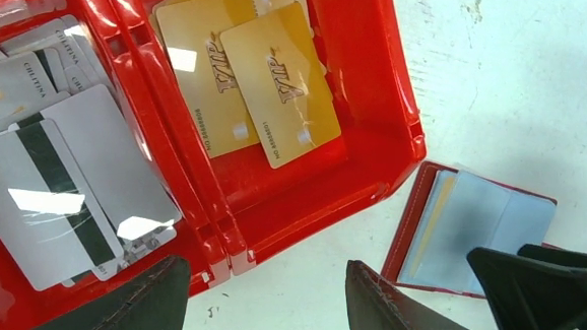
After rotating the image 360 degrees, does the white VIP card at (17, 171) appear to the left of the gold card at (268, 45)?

yes

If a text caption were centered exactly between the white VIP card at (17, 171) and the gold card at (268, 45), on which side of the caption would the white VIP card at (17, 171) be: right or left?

left

